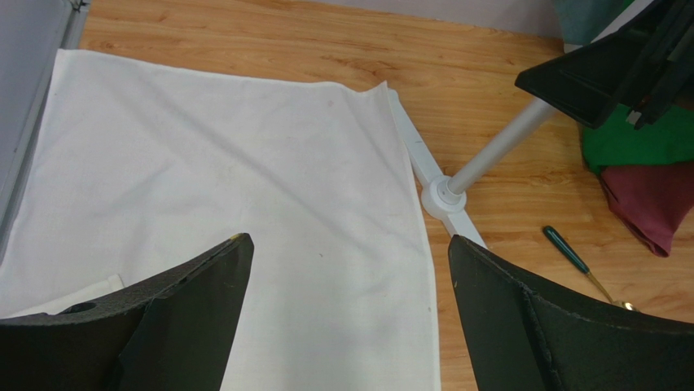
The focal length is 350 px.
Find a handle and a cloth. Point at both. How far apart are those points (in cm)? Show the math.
Handle: pixel (552, 235), depth ≈ 51.2 cm
Cloth: pixel (189, 156), depth ≈ 44.2 cm
Gap across the image ≈ 51.1 cm
Depth gap = 51.2 − 44.2 = 7.0 cm
Distance = √(gap across the image² + depth gap²) = √(51.1² + 7.0²) = 51.6 cm
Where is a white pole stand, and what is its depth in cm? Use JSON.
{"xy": [444, 199], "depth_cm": 47.7}
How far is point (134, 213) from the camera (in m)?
0.399
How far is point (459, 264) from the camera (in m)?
0.134
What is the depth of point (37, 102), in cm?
45.8
